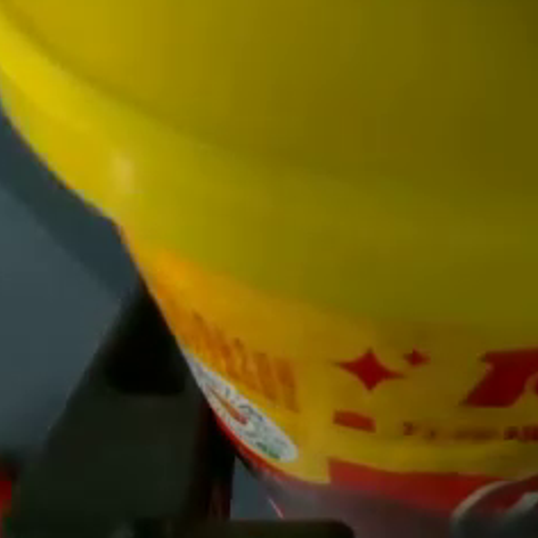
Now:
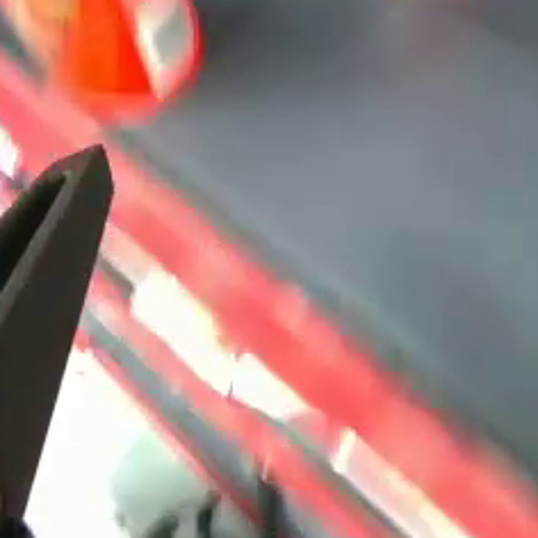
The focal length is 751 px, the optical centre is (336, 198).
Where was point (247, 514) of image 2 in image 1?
out of view
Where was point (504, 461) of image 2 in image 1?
out of view
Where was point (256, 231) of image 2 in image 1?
out of view
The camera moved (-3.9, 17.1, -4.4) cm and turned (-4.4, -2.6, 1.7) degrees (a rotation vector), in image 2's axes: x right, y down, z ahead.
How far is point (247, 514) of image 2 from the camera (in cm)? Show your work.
In image 1: out of view, so can't triangulate
Estimated depth ~ 100.5 cm
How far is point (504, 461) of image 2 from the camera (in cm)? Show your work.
In image 1: out of view, so can't triangulate
Estimated depth ~ 22.0 cm
